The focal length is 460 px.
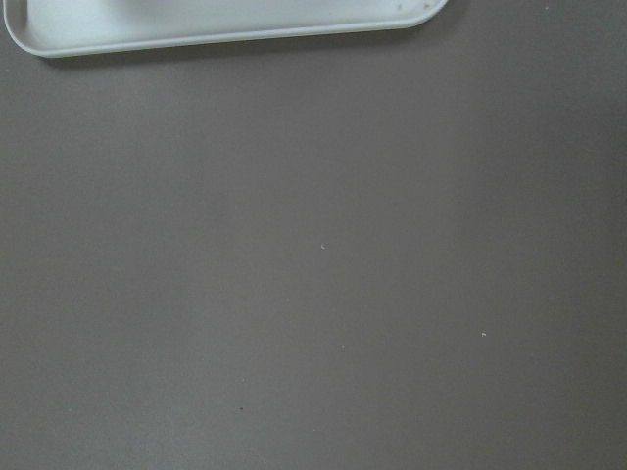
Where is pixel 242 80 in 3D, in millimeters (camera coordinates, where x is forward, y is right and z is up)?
(300, -47, 103)

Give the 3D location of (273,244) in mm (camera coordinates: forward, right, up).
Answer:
(298, -26, -4)

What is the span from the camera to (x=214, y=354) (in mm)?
303

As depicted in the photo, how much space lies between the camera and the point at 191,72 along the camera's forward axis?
304mm

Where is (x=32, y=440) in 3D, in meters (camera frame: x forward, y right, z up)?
(0.322, -0.200, -0.144)

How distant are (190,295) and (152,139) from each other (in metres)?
0.108

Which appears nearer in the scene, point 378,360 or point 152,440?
point 378,360

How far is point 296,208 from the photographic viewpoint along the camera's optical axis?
295mm

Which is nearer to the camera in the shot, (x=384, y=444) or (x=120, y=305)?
(x=384, y=444)

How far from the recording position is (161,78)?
30.7cm

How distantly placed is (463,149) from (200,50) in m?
0.184

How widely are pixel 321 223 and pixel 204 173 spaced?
0.086 m

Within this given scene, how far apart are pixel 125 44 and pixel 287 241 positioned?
0.170 metres

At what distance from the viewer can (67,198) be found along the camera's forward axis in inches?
12.46

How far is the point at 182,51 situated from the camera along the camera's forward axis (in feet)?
1.001

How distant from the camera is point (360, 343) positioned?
29.1 cm

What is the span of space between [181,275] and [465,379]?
0.195 meters

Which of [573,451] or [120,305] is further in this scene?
[120,305]

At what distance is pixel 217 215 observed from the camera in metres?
0.302

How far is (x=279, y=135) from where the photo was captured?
11.67 inches

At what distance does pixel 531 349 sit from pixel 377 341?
93 millimetres
